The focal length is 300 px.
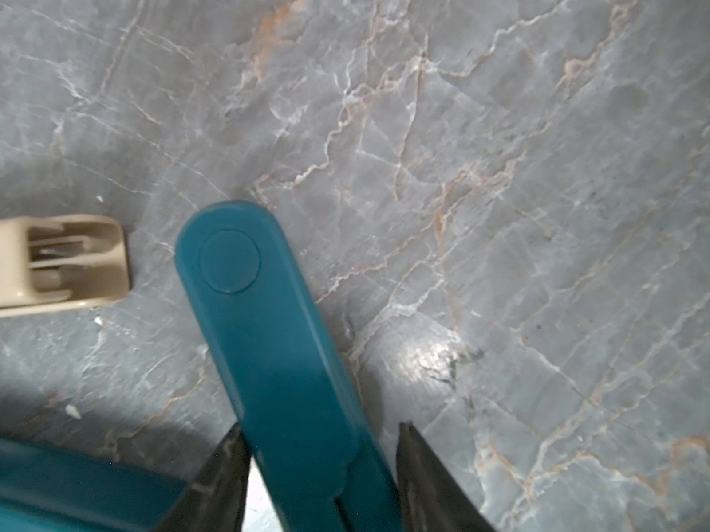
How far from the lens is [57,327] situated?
99mm

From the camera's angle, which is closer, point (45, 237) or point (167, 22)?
point (45, 237)

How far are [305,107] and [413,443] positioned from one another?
0.350ft

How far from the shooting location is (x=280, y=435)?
81 millimetres

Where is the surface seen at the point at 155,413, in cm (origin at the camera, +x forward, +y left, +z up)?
(10.3, 7.4, -5.1)

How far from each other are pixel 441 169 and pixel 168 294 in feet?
0.352

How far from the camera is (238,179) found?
0.340ft

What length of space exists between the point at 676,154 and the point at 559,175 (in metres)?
0.043

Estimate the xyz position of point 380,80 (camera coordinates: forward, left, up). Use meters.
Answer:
(0.108, -0.009, 0.062)

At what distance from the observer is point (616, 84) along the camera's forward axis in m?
0.117

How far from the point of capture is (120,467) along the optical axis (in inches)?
3.94

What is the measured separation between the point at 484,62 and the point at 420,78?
0.024m

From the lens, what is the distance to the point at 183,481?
0.342ft

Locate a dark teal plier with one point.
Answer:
(268, 346)

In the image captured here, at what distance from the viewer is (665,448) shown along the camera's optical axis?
0.401 ft

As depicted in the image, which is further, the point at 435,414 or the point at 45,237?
the point at 435,414

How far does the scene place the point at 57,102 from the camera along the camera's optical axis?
96mm
